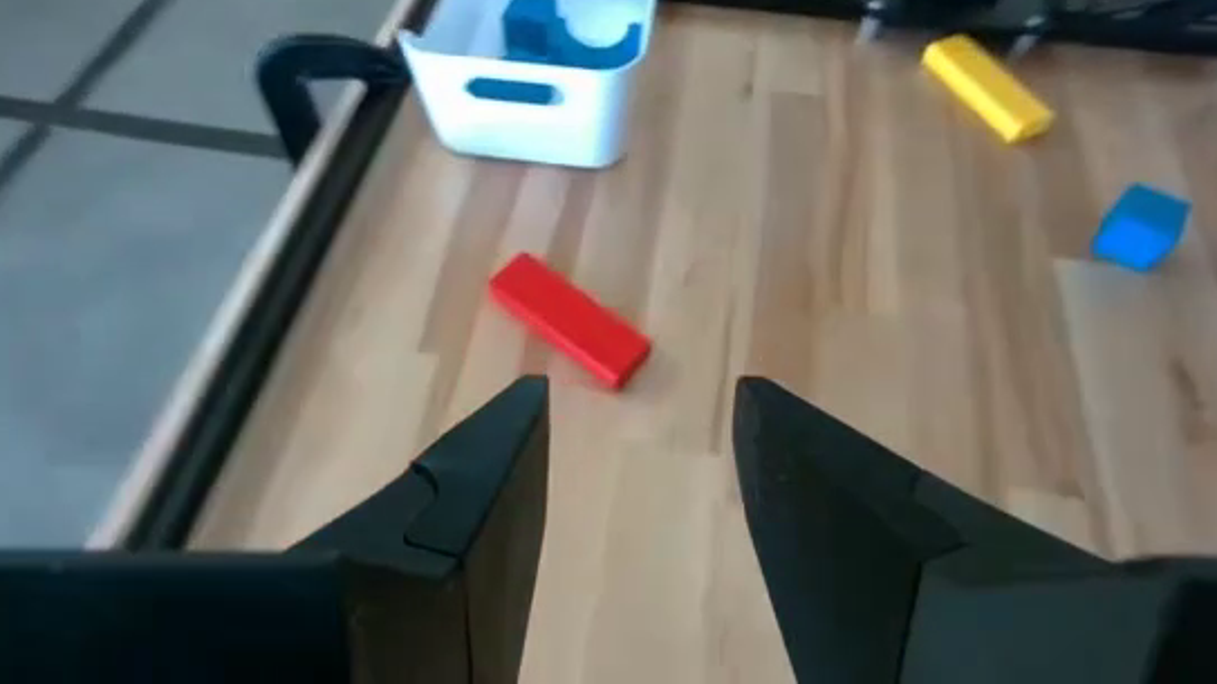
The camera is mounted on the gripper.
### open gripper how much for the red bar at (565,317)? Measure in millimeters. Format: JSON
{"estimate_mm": 31}

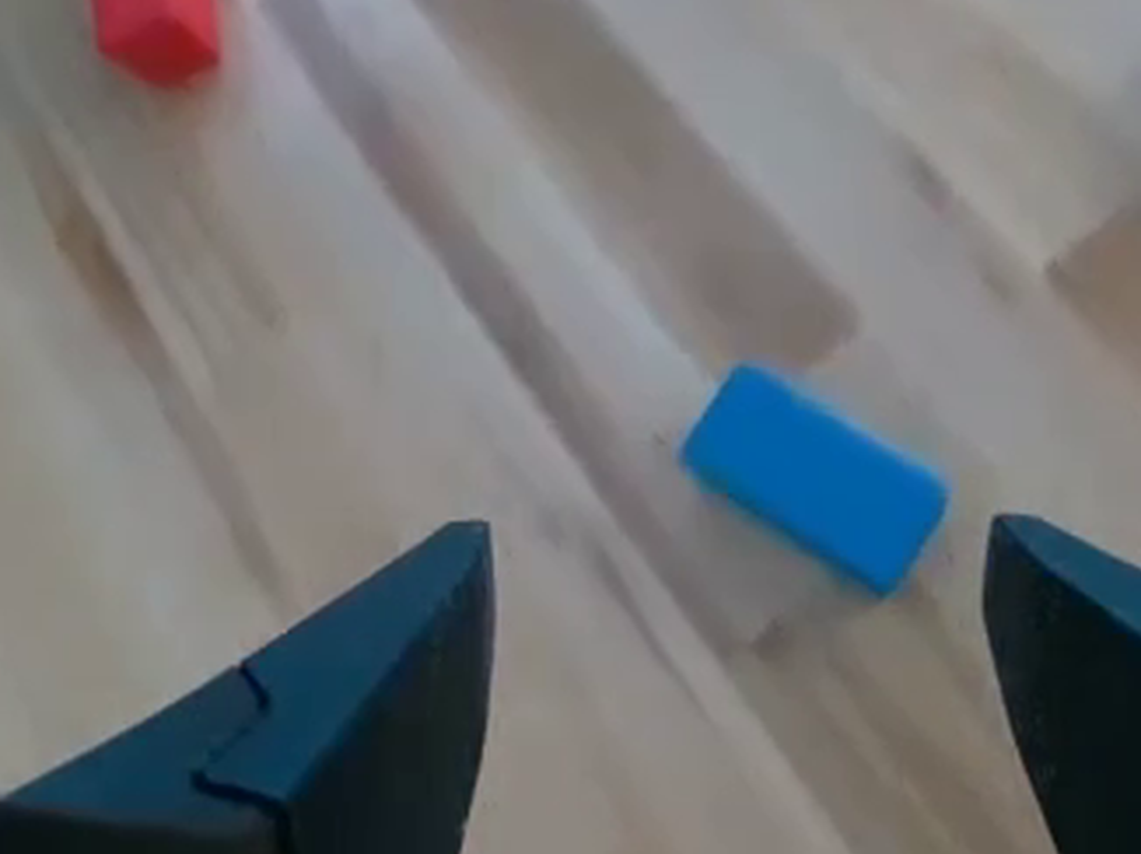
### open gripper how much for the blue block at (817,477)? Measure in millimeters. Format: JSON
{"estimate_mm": 32}

